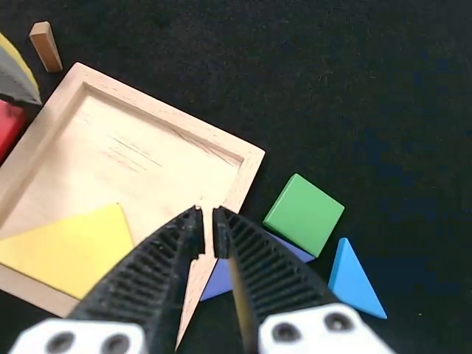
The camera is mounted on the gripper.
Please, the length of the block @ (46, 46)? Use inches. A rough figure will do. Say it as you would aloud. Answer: one inch
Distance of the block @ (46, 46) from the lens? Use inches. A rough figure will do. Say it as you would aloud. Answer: seven inches
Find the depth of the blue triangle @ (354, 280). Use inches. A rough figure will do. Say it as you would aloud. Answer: seven inches
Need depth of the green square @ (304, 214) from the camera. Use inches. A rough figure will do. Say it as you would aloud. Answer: eight inches
